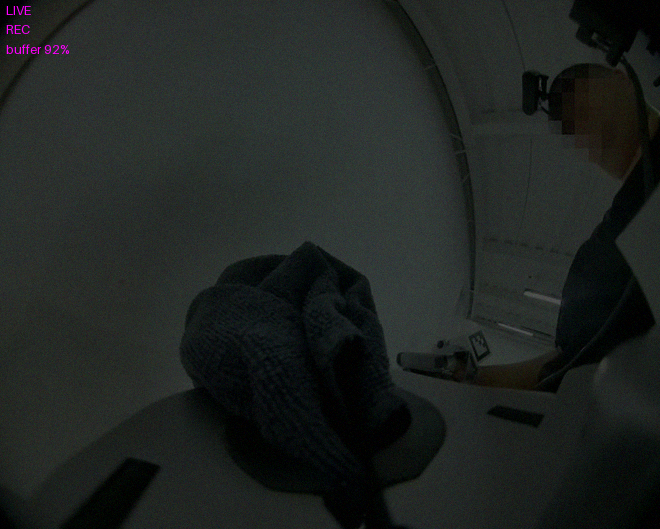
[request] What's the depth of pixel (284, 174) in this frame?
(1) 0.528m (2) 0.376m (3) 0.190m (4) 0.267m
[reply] (2)
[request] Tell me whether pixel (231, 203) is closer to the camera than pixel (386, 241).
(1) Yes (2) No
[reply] (1)
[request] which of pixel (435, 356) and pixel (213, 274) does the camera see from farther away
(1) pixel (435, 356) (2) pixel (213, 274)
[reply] (2)
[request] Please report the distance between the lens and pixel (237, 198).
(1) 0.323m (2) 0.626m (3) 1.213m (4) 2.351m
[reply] (1)
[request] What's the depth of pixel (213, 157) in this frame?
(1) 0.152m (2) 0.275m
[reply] (2)
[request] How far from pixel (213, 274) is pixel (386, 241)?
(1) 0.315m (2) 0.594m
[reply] (2)
